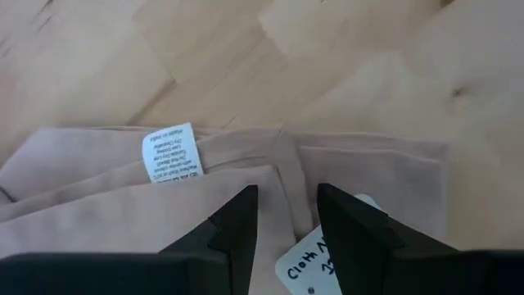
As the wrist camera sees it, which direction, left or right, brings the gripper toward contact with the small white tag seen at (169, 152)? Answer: left
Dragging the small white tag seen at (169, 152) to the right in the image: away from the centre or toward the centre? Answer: toward the centre
